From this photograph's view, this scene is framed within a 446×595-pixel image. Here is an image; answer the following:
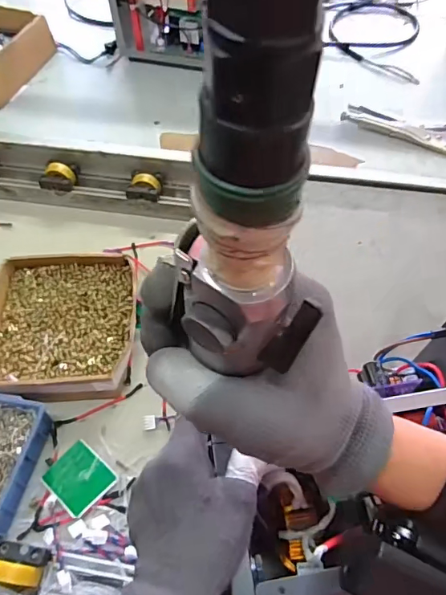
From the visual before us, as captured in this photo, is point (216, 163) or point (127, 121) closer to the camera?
point (216, 163)

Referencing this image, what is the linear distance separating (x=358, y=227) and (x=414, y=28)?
556mm

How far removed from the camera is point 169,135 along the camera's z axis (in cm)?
76.7

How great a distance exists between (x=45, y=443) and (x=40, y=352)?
4.69 inches

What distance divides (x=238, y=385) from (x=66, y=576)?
0.396 m

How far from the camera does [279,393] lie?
0.176 m

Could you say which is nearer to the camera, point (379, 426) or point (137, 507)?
point (379, 426)

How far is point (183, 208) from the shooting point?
75.1 centimetres

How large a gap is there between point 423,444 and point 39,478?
0.474 m

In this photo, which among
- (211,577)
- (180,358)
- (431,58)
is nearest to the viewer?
(180,358)

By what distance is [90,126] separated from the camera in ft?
2.580

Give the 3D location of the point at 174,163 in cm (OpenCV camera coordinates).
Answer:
(-8.0, -22.0, 76.3)

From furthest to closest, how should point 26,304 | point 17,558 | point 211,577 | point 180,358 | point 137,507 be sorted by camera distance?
point 26,304 > point 17,558 > point 137,507 > point 211,577 > point 180,358

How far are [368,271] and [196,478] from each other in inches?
16.42

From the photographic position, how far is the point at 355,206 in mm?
682

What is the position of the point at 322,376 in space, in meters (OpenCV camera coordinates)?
(0.043, 0.034, 0.192)

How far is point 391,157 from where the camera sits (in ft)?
2.379

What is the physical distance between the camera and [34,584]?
0.441m

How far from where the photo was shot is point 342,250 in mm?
641

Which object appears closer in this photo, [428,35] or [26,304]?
[26,304]

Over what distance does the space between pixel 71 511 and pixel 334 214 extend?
52.6 cm

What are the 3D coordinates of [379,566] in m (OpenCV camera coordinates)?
(0.079, 0.137, 0.224)

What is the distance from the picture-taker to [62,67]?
2.902ft
